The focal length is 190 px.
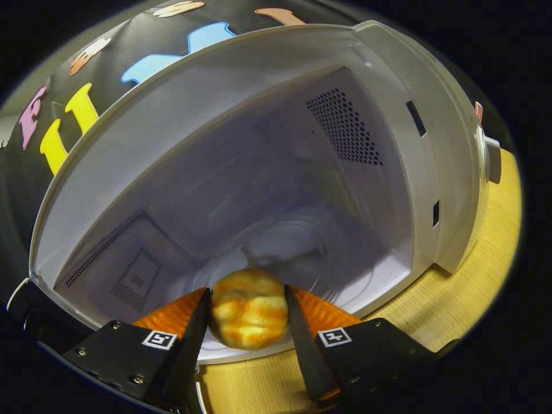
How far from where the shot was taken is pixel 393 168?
0.09 meters

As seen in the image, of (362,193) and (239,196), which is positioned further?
(239,196)

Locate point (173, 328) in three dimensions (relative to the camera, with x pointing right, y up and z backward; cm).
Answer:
(-4.9, -7.1, -6.5)

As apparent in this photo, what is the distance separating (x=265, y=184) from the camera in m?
0.27

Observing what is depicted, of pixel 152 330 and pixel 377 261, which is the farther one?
pixel 377 261

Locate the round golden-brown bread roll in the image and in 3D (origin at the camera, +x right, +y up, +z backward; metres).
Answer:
(249, 316), at (-0.014, -0.079, -0.099)

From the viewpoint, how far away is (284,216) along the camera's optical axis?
0.898 feet

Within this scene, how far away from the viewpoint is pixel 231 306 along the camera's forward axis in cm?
10.3

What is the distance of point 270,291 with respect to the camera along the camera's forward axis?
0.12 meters

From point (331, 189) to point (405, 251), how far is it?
0.364 ft

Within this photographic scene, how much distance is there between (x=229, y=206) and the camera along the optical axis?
0.909 feet

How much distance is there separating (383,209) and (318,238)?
9.5 centimetres

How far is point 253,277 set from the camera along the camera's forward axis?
13.5 cm

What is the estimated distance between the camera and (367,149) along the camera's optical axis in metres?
0.10

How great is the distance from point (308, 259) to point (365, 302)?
8.5 cm

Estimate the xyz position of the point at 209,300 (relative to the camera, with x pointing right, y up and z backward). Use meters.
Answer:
(-0.046, -0.078, -0.114)

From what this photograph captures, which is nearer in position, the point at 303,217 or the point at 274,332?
the point at 274,332

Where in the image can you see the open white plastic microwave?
(242, 103)

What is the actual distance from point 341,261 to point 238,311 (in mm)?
110
